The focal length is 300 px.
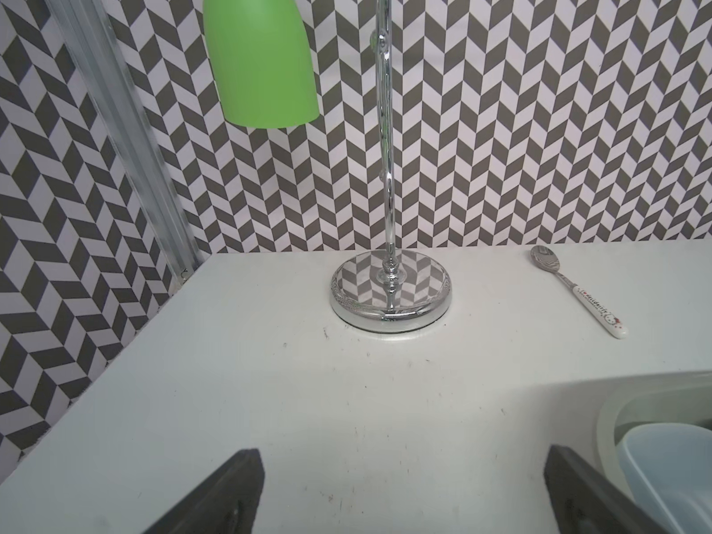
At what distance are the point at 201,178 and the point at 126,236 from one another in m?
0.12

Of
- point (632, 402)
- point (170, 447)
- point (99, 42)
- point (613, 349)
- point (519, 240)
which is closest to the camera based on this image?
point (632, 402)

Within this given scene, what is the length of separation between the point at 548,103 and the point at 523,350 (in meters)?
0.32

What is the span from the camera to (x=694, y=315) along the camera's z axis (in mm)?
296

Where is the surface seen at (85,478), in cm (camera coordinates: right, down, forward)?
(-18.4, 13.5, 21.2)

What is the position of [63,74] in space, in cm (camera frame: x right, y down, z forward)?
(-30.2, -18.6, 33.6)

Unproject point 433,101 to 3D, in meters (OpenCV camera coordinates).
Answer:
(0.101, -0.199, 0.385)

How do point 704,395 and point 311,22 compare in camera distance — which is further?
point 311,22

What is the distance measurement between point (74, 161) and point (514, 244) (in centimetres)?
57.5

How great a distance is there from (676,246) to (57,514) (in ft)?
2.34

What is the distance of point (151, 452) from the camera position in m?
0.22

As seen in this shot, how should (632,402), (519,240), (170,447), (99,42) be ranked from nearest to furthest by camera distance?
1. (632,402)
2. (170,447)
3. (99,42)
4. (519,240)

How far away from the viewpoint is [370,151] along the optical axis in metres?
0.41

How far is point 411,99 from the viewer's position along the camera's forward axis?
0.38 m

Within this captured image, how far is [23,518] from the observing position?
19.6 cm

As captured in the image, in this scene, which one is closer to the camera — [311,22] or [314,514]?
[314,514]

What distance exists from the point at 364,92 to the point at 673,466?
1.356 ft

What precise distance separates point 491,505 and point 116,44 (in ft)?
1.78

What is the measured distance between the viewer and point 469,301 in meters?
0.34

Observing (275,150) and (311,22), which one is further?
(275,150)

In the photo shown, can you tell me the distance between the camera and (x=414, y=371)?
10.41 inches

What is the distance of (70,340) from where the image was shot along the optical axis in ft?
1.08

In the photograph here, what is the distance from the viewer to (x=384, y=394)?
24.9cm
